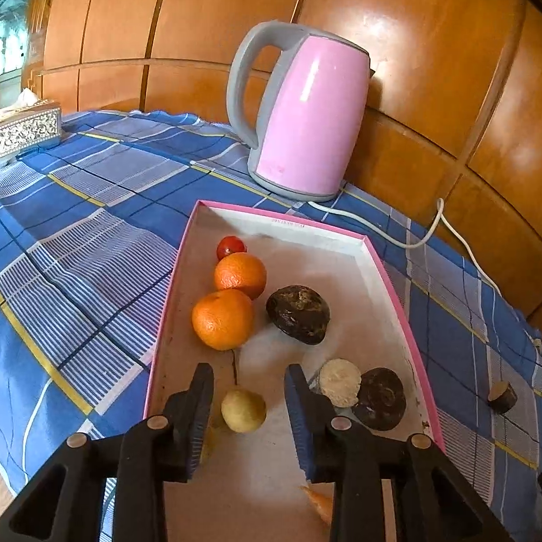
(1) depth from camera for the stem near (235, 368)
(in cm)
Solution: 17.7 centimeters.
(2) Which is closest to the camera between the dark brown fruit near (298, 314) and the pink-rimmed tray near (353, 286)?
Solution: The dark brown fruit.
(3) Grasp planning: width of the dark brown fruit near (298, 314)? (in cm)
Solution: 4.9 centimeters.
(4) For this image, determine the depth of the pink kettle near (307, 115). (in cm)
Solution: 27.4 centimeters.
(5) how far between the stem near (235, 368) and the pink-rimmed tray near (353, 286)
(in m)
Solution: 0.154 meters.
